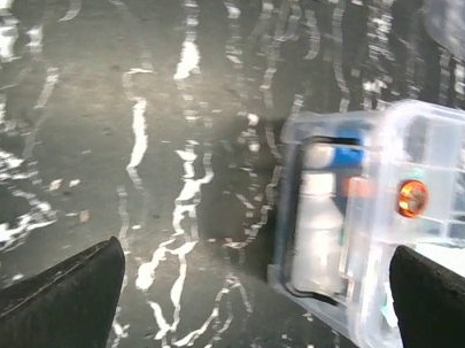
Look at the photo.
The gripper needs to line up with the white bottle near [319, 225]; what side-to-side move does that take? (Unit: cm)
Right 4.8cm.
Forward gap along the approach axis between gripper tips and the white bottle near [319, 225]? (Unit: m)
0.128m.
